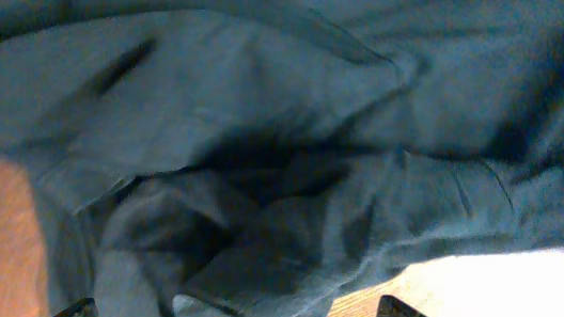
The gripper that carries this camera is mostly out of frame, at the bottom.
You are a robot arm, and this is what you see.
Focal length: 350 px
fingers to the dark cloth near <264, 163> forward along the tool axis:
9.2 cm.
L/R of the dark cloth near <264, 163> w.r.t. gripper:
Right.
